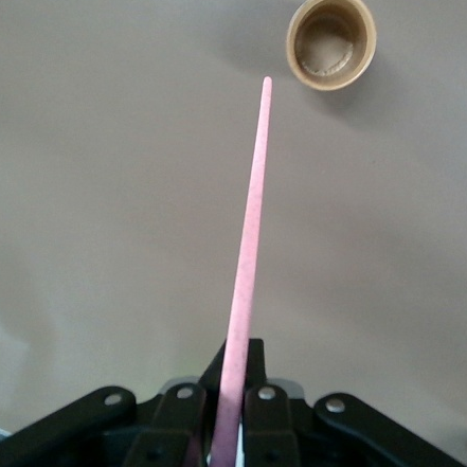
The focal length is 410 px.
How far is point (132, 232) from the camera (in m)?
0.583
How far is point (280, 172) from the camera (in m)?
0.538
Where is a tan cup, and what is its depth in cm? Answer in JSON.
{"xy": [333, 30], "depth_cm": 46.8}
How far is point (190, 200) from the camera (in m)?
0.561
